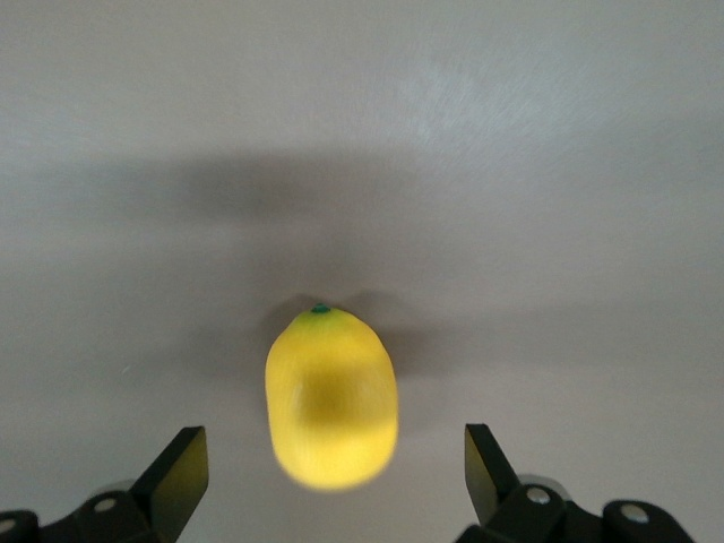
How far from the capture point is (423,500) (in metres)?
0.267

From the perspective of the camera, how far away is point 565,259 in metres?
0.224

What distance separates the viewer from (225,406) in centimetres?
25.1

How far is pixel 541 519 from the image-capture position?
95mm

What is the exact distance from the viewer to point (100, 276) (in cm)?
23.0

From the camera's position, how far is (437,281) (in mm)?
228

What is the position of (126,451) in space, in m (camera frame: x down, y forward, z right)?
(0.107, 0.260, -0.143)

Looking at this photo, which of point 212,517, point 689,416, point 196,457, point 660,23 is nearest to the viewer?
point 196,457

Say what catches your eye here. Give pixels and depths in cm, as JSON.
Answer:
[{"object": "lemon", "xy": [332, 398], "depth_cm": 18.5}]

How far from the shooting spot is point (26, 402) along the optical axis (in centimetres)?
25.2

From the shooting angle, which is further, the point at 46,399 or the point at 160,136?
the point at 46,399

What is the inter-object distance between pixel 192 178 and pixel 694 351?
0.921 ft

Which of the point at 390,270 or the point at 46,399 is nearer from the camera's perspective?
the point at 390,270

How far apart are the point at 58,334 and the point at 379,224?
18.7cm

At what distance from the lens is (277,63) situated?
0.201 m

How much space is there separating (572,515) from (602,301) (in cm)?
15.6

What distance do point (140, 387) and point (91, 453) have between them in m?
0.058

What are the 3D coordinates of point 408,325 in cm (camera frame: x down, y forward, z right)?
(2.8, 23.5, 2.4)
